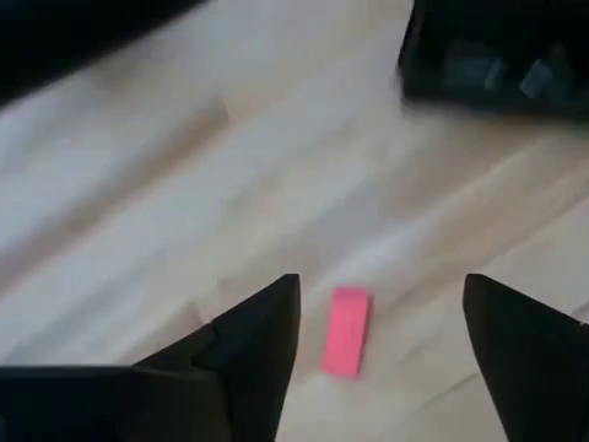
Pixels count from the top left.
> What's the depth of the pink eraser in this frame?
(1) 4.7 in
(2) 8.7 in
2
> on the wrist cam picture how far up or down is the pink eraser from where the fingers aim
(1) down: 2.9 in
(2) up: 2.9 in
1
> State whether the pink eraser appears left or right of the gripper.
(1) left
(2) right
1
